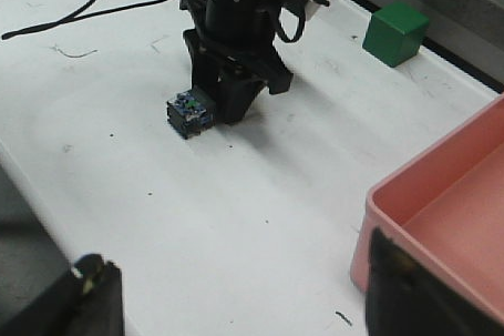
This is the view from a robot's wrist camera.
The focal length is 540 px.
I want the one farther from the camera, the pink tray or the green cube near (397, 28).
The green cube.
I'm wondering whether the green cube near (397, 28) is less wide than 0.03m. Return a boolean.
False
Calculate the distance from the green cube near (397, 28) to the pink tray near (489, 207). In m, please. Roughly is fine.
About 0.22m.
